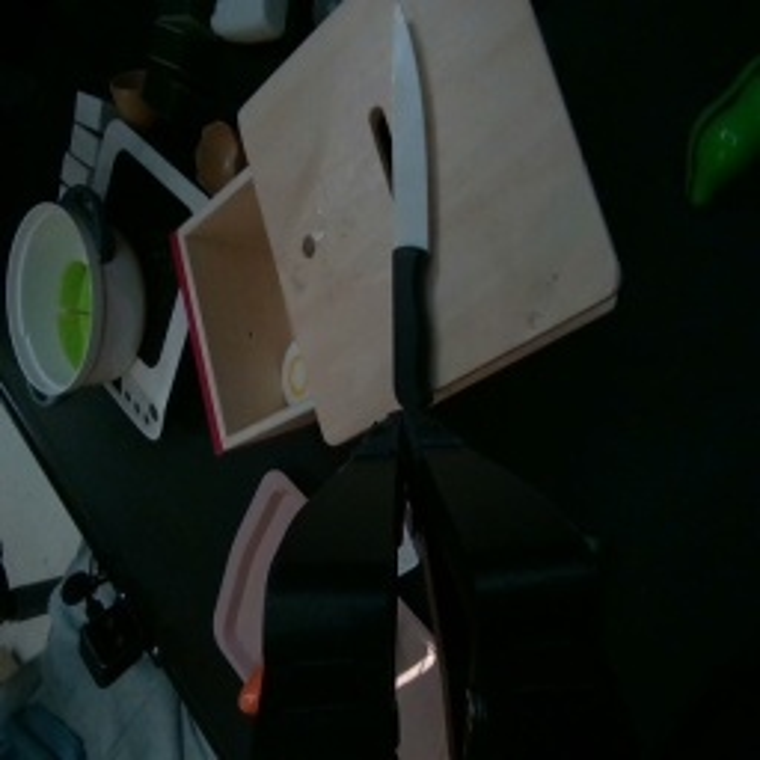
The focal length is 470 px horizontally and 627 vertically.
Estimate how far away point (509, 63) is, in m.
0.188
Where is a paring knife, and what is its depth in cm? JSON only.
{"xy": [411, 149], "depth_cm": 20.5}
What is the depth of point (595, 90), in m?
0.266
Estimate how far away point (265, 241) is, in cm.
35.2
